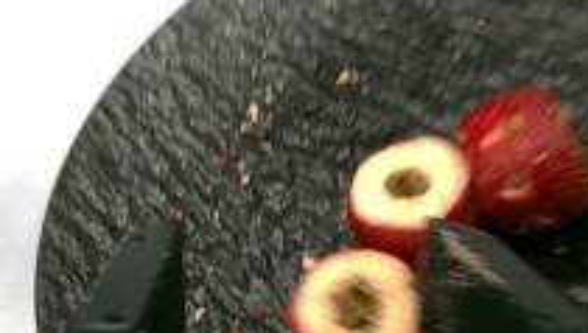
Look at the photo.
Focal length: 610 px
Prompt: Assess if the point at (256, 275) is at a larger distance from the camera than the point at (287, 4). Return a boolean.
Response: false

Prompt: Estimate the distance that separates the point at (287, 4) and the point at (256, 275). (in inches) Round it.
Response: 4 inches

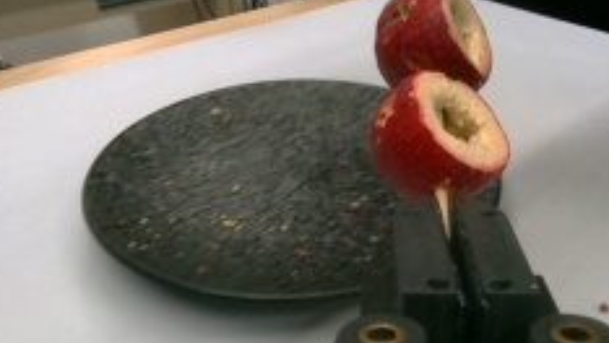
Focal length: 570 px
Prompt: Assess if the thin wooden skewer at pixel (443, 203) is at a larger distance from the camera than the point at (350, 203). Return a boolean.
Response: false

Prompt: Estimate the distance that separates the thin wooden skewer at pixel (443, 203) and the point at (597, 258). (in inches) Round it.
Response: 8 inches

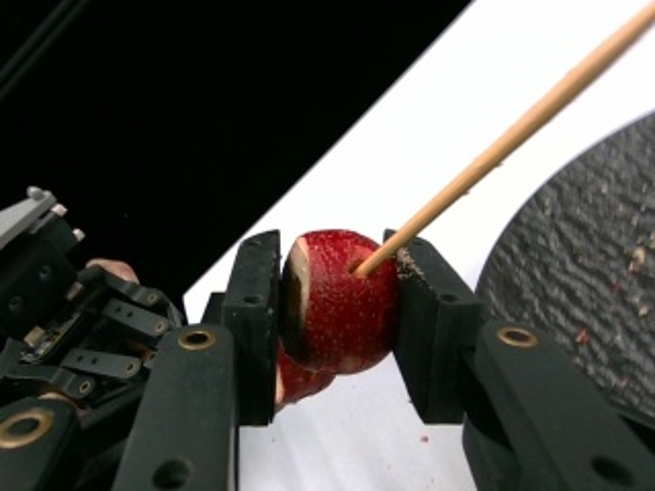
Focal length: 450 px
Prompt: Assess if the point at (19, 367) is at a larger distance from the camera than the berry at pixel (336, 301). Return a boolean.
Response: true

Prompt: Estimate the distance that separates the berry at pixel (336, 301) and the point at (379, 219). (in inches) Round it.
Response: 11 inches

